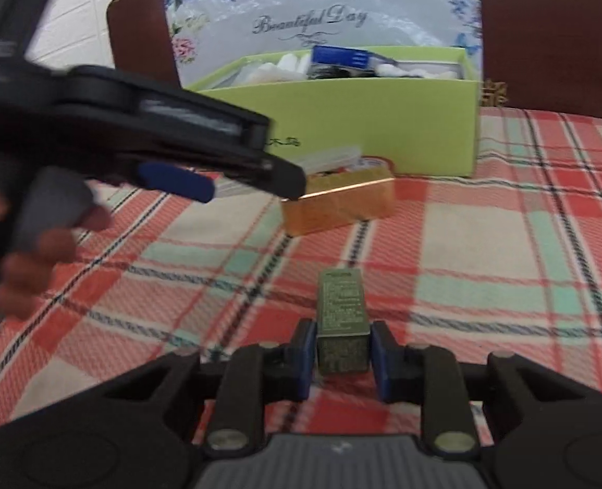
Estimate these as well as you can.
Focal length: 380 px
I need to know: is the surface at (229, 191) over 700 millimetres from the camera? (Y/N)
N
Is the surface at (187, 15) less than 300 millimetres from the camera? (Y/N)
N
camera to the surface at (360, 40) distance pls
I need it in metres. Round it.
0.48 metres or so.
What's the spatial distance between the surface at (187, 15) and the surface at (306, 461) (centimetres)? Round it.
65 centimetres
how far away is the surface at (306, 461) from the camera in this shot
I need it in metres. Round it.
The camera is 0.05 metres from the surface at (306, 461).
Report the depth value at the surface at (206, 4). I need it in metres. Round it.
Somewhere near 0.51 metres.
